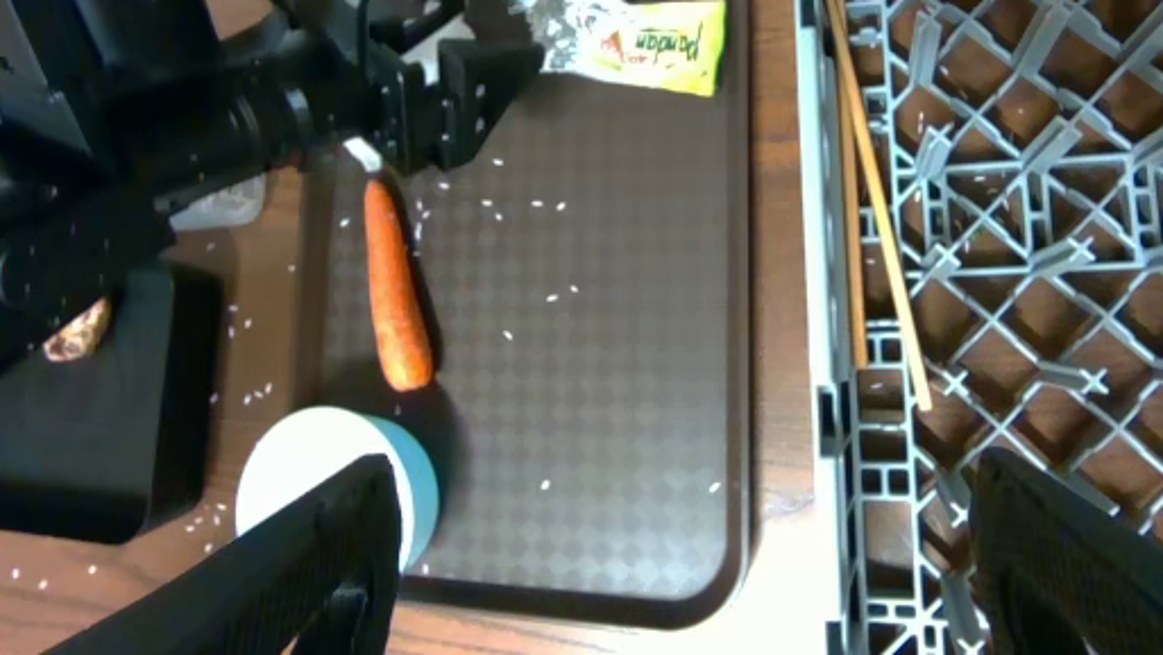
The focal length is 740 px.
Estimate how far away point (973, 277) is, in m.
0.38
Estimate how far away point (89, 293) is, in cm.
26.4
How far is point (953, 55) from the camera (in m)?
0.40
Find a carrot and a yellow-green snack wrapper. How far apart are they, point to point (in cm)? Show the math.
Carrot: pixel (406, 356), depth: about 44.2 cm
Yellow-green snack wrapper: pixel (633, 44), depth: about 45.0 cm
Offset in the image plane: about 23.3 cm
Depth offset = 45.0 - 44.2 = 0.8 cm
Distance = sqrt(offset in the image plane^2 + depth offset^2) = sqrt(23.3^2 + 0.8^2) = 23.3 cm
